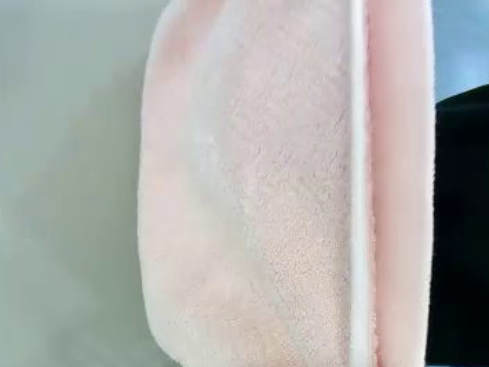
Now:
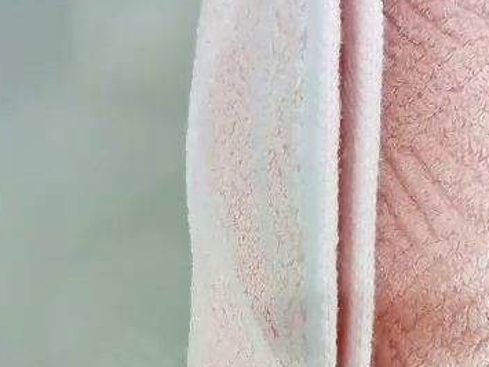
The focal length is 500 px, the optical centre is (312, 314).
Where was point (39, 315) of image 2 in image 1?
[8, 322]
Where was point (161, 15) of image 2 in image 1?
[117, 51]
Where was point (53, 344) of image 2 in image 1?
[21, 350]
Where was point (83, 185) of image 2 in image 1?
[49, 202]
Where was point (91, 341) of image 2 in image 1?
[57, 346]
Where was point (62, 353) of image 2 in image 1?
[30, 359]
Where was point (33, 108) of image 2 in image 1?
[4, 132]
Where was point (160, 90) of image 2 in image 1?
[116, 118]
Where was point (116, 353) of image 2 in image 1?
[80, 357]
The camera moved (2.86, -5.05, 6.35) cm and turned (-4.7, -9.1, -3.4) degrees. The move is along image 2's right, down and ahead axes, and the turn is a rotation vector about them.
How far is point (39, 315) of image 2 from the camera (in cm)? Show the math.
Same point in image 1: (8, 322)
Lens distortion: too large to triangulate
Depth by eye ≈ 46.8 cm
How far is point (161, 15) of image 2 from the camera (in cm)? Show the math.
Same point in image 1: (117, 51)
Lens distortion: too large to triangulate
Depth by eye ≈ 45.4 cm
